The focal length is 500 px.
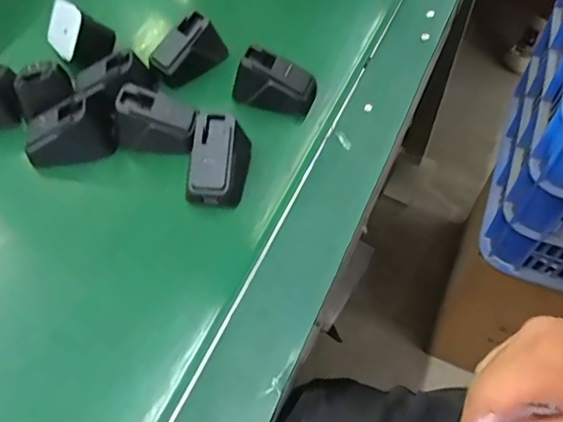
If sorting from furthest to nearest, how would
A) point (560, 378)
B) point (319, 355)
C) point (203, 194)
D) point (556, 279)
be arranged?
point (319, 355) > point (556, 279) > point (203, 194) > point (560, 378)

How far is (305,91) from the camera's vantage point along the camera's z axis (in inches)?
16.31

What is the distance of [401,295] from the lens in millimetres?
1108

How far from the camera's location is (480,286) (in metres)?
0.89

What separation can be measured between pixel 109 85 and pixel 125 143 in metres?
0.05

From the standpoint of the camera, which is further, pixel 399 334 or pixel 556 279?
pixel 399 334

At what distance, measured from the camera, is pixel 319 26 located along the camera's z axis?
4.206 ft

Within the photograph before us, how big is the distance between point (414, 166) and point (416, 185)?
4.6 cm

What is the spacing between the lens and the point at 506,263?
0.68 m

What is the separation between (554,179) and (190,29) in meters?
0.41

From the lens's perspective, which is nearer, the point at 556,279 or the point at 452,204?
the point at 556,279

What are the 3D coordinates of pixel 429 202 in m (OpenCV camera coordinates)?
(0.356, -0.021, 1.192)

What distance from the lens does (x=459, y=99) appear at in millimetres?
1306

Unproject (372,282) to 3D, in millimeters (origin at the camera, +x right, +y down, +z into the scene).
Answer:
(203, 159, 1105)

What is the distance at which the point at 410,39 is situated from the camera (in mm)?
493

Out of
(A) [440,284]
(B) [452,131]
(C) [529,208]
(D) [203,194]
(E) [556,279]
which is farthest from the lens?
(B) [452,131]

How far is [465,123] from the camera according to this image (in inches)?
53.82

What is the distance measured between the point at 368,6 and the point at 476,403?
1129 millimetres

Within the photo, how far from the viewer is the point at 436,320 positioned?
1077 millimetres

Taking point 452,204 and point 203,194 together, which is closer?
point 203,194

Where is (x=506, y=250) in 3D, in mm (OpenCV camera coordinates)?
(307, 53, 678)

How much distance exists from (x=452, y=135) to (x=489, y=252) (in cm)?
80.1

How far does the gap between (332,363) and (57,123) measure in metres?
0.78
